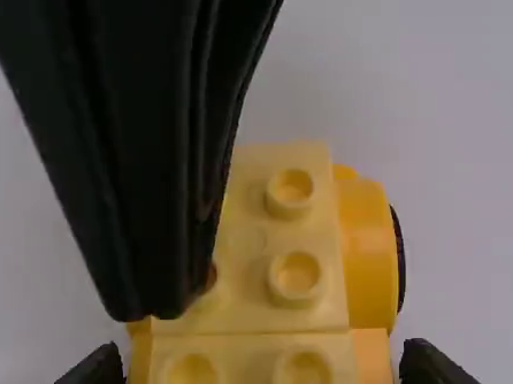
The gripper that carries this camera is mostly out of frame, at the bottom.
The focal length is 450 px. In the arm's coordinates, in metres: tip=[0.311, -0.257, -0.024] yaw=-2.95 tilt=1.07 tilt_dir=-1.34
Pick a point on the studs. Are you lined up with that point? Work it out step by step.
Studs: pixel (296, 277)
Where the gripper would land if it went straight down: (264, 367)
Error right in the picture ≈ 0.007 m
Error up in the picture ≈ 0.005 m
Picture right, in the arm's axes = (cos(yaw), sin(yaw)) = (cos(-2.95), sin(-2.95)) = (-0.982, -0.190)
Picture up, in the arm's axes = (-sin(yaw), cos(yaw)) = (0.190, -0.982)
Move = error right · picture right + error up · picture up = 0.007 · (-0.982, -0.190) + 0.005 · (0.190, -0.982) = (-0.006, -0.006) m
New position = tip + move = (0.311, -0.257) + (-0.006, -0.006) = (0.305, -0.263) m
Length of the move = √((-0.006)² + (-0.006)²) = 0.008 m
Lined up (within 0.02 m)? 0.008 < 0.02, so yes
